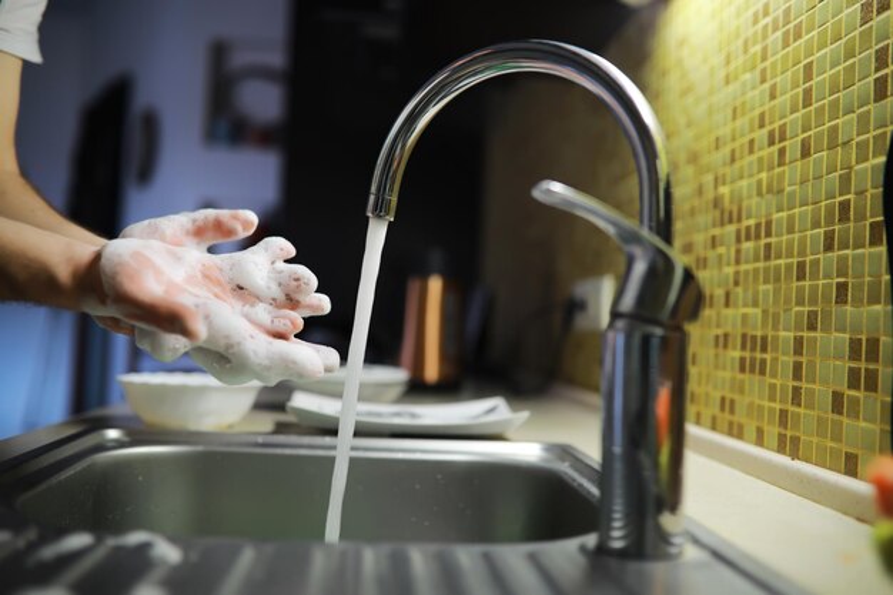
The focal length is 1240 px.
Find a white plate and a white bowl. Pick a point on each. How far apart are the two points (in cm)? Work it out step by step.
White plate: at (411, 417), depth ~ 112.6 cm
White bowl: at (187, 400), depth ~ 105.4 cm
Offset across the image ~ 19.0 cm
Depth offset = 112.6 - 105.4 = 7.2 cm
Total distance = sqrt(offset across the image**2 + depth offset**2) = sqrt(19.0**2 + 7.2**2) = 20.3 cm
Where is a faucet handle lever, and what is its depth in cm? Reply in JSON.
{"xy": [644, 256], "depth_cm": 72.1}
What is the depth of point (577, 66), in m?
0.78
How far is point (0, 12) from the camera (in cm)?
106.9
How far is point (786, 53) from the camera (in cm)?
96.1
